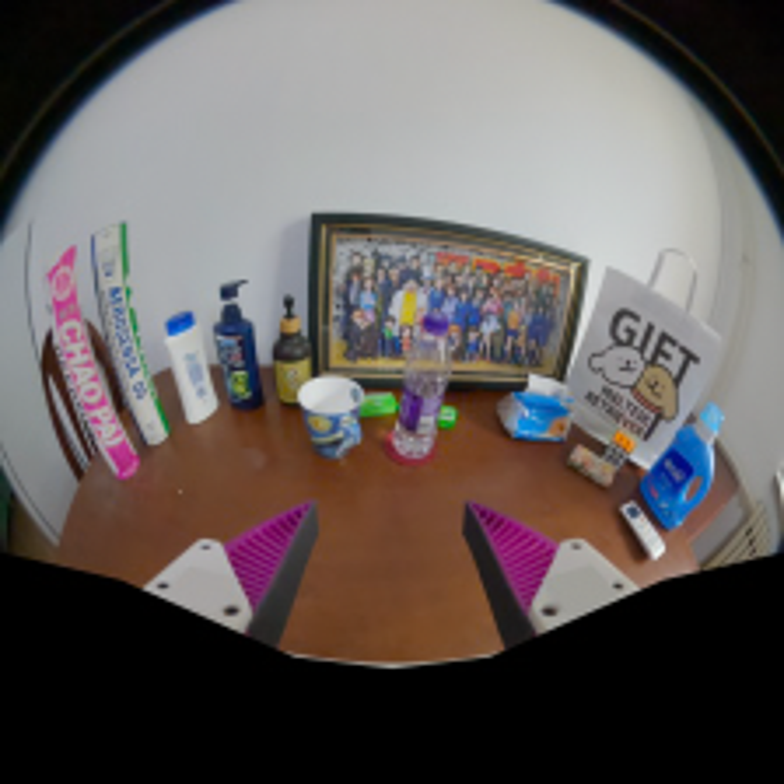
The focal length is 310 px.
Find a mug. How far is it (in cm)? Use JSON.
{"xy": [334, 414], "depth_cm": 39.4}
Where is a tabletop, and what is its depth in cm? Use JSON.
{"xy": [386, 509], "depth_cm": 40.1}
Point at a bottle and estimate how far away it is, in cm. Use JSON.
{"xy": [421, 397], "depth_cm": 40.7}
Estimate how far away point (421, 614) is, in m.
0.278
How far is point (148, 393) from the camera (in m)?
0.383
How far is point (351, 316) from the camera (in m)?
0.572
